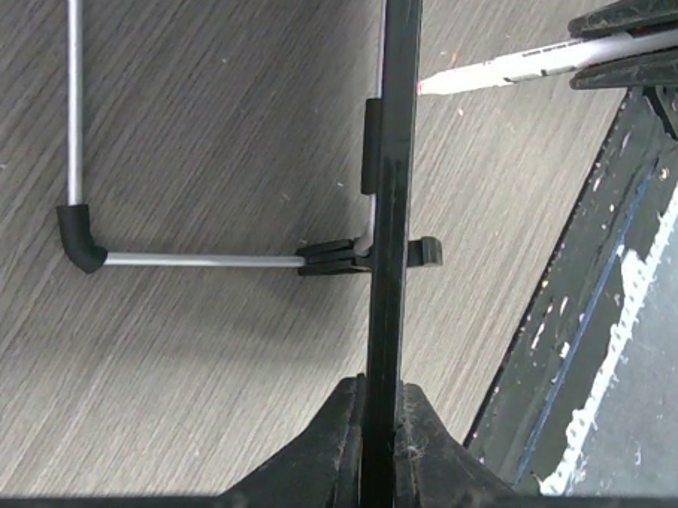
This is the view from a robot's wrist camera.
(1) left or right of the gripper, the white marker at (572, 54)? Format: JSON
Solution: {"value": "right"}
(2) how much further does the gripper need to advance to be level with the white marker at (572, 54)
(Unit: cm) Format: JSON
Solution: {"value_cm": 12.7}
